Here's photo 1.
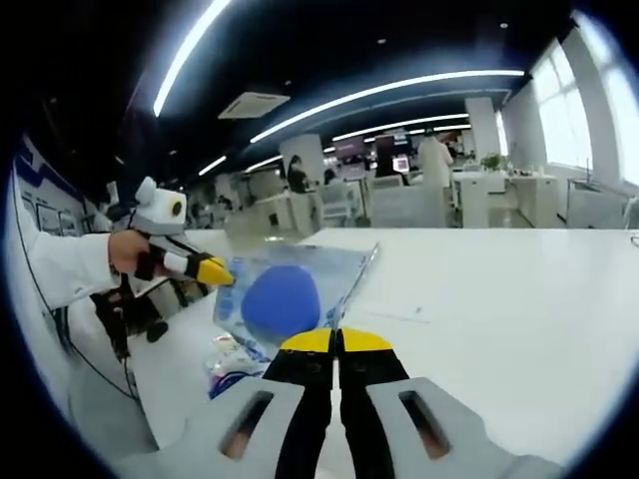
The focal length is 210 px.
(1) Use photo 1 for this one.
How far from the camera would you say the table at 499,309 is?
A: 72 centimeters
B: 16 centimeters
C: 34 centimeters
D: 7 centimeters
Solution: C
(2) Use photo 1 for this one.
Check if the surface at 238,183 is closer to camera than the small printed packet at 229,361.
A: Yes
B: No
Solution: B
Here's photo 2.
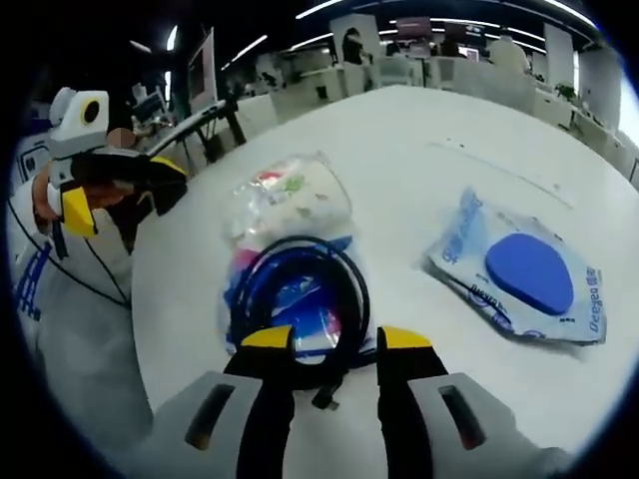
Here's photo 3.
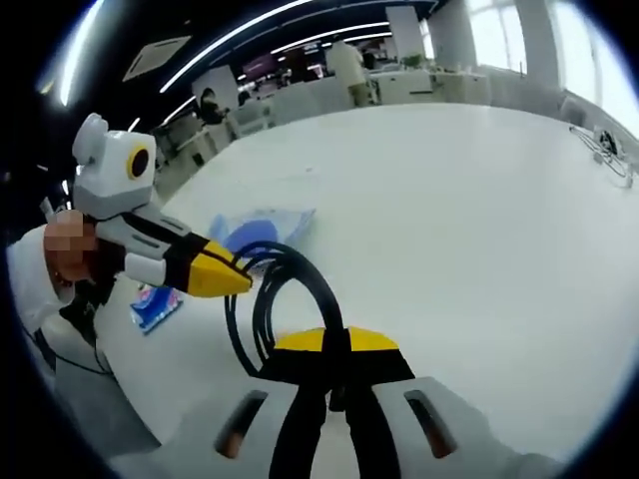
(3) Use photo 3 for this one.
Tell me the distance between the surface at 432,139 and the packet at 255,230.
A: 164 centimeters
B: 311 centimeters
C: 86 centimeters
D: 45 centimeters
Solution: D
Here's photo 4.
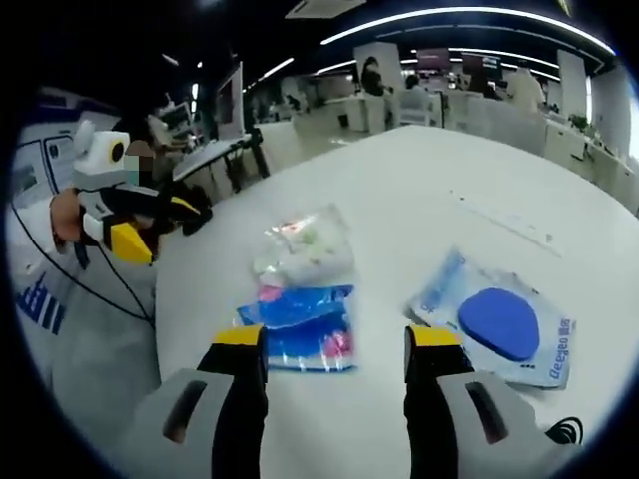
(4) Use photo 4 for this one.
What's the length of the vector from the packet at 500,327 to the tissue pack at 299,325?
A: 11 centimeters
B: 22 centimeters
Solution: B
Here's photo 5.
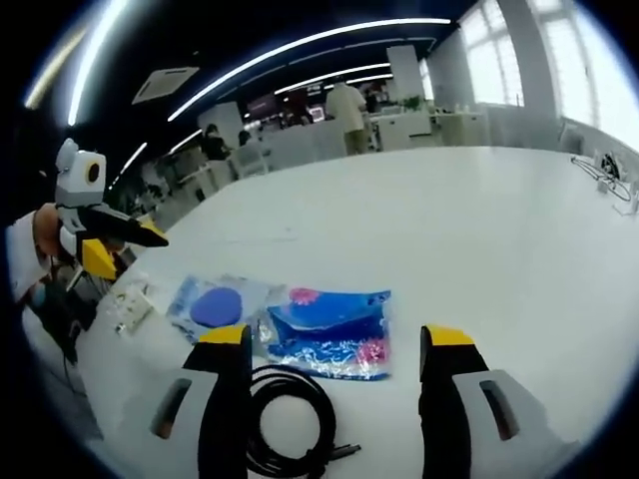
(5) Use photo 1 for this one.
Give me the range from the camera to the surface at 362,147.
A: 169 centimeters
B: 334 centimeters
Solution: B
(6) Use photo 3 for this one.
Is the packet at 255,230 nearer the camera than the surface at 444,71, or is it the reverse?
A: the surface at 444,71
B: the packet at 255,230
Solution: B
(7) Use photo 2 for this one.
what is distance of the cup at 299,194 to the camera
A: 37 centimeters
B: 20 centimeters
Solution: B
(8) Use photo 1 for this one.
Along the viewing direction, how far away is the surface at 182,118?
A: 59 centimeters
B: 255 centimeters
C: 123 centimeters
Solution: B
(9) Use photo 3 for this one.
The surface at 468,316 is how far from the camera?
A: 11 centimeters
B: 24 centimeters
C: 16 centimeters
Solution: C
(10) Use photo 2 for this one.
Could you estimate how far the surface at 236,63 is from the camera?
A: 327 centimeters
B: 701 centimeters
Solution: A
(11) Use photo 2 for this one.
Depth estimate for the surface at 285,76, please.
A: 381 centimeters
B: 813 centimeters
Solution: A
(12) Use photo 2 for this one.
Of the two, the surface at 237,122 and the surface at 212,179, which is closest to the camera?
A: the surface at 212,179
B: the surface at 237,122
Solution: A
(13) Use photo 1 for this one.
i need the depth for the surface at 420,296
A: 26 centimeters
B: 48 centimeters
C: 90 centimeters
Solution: B
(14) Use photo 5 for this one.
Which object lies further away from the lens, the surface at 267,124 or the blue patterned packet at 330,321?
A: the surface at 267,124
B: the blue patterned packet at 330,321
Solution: A
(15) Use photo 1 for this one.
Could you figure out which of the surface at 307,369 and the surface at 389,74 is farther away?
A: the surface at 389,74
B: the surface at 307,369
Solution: A
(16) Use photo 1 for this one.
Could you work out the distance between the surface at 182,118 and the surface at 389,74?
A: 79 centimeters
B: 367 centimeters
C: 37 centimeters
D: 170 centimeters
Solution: B
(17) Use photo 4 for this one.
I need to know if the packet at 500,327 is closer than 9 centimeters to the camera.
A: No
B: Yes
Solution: A
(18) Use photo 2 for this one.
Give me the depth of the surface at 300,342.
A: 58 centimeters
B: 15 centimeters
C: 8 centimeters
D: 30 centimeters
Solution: B
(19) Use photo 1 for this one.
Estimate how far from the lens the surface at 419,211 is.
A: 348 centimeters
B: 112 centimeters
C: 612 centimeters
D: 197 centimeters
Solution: B
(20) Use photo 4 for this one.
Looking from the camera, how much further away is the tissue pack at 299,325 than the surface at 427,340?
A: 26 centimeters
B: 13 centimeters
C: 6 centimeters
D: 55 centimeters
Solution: B
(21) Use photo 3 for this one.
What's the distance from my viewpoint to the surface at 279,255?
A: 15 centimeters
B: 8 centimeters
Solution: A
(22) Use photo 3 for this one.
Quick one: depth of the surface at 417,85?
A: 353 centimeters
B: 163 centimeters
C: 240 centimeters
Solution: C
